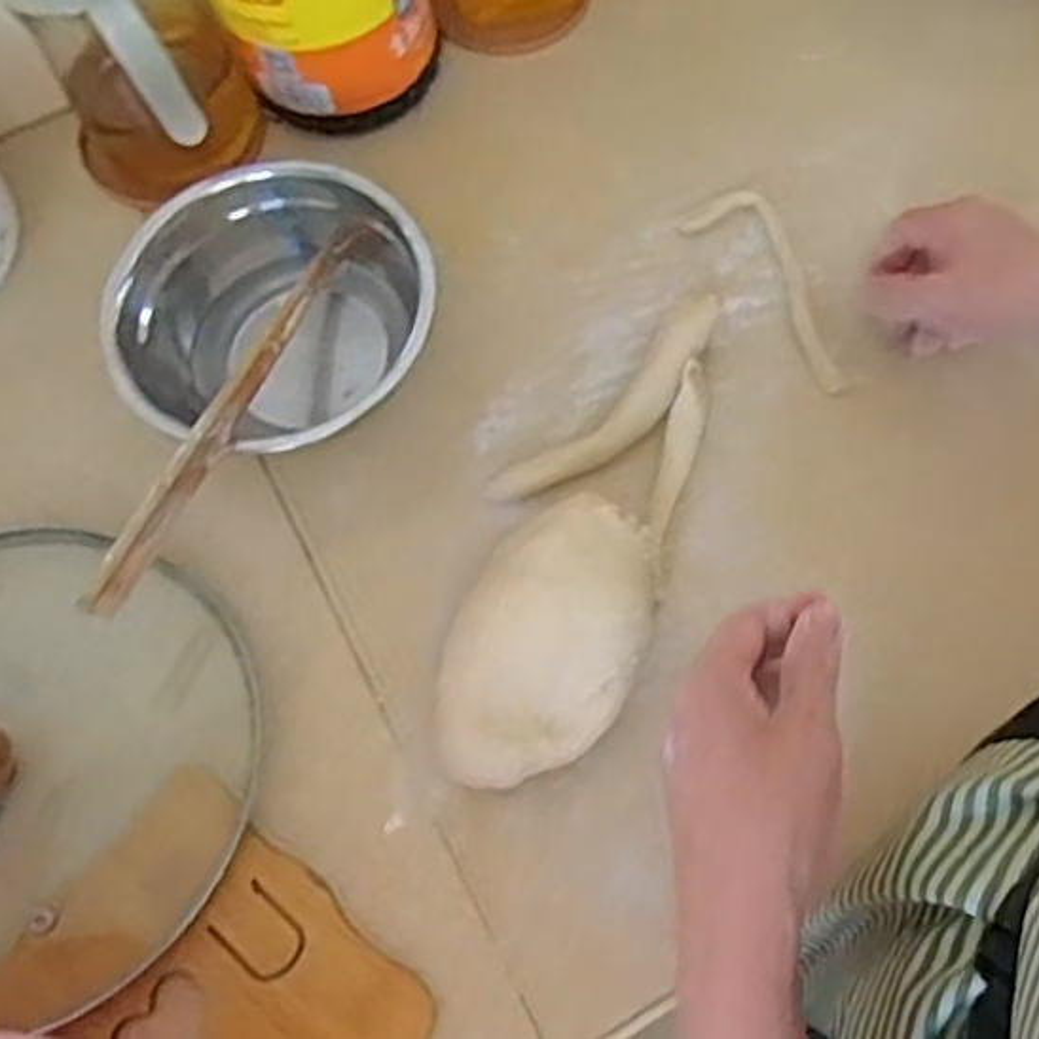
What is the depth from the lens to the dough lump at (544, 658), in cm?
47.9
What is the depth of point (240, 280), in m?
0.480
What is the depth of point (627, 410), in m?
0.537
